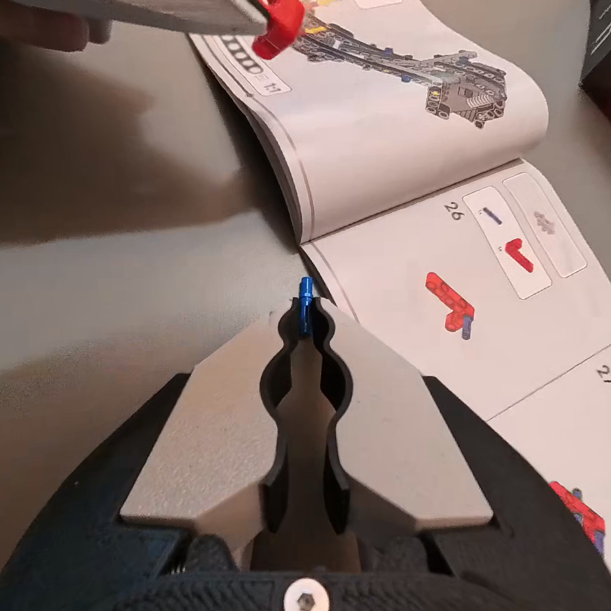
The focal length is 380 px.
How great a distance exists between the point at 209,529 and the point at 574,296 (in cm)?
18.6

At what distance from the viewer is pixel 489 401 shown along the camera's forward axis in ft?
0.50

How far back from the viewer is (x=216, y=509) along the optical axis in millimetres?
62

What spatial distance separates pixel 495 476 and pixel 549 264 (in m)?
0.14

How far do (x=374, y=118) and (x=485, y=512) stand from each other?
0.482 feet

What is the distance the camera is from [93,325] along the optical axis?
142 millimetres

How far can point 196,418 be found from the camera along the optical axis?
0.08m

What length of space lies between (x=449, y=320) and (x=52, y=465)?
15.7 cm

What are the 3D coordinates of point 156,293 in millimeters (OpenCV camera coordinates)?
(-58, -4, 150)

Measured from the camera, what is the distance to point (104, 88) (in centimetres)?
17.8

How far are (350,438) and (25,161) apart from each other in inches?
6.69

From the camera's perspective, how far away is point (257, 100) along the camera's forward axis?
6.42 inches

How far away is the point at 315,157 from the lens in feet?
0.49

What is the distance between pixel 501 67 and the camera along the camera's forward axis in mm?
187

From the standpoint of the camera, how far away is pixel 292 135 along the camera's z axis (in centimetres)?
14.9

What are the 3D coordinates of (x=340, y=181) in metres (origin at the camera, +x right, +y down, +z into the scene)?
(0.014, -0.047, 0.153)

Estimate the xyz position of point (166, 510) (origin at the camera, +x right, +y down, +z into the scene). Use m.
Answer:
(-0.023, 0.035, 0.062)
